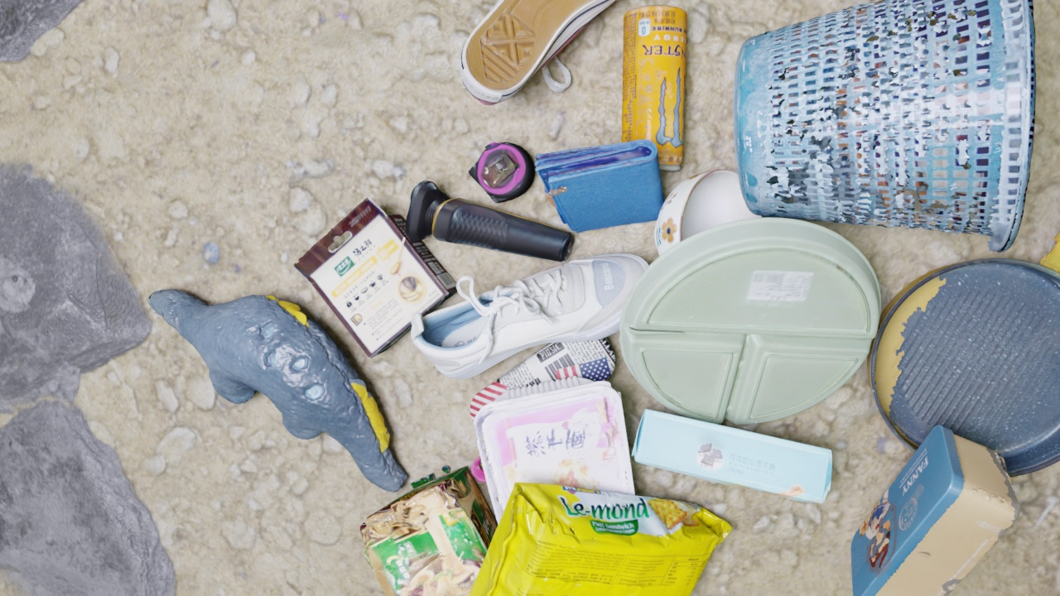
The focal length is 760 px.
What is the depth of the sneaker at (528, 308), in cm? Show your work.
Edge pixels: (410, 337), (648, 265)
Real size across the line of sight ≈ 23.6 cm
Size in the image = √((648 - 410)² + (337 - 265)²) = 249 px
Depth = focal length · real size / size in the image = 760 · 23.6 / 249 = 72.0 cm
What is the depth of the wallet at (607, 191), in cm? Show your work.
Edge pixels: (544, 190), (660, 173)
Real size across the line of sight ≈ 10.7 cm
Size in the image = √((660 - 544)² + (190 - 173)²) = 117 px
Depth = focal length · real size / size in the image = 760 · 10.7 / 117 = 69.5 cm
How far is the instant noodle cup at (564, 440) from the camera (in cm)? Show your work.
Edge pixels: (479, 459), (627, 431)
Real size across the line of sight ≈ 14.5 cm
Size in the image = √((627 - 479)² + (459 - 431)²) = 151 px
Depth = focal length · real size / size in the image = 760 · 14.5 / 151 = 73.0 cm
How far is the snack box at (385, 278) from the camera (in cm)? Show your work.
Edge pixels: (330, 230), (410, 327)
Real size across the line of sight ≈ 13.0 cm
Size in the image = √((410 - 330)² + (327 - 230)²) = 126 px
Depth = focal length · real size / size in the image = 760 · 13.0 / 126 = 78.4 cm
